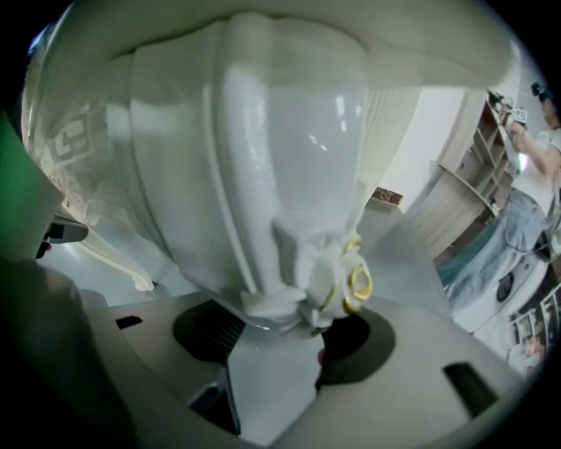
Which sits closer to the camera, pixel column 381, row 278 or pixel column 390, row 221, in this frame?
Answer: pixel column 381, row 278
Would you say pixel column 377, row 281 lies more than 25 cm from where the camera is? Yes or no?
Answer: yes
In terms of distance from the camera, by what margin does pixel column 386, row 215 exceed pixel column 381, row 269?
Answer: 19.1 cm
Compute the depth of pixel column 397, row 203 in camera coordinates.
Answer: 62.8 cm
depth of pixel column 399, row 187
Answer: 55.9 cm
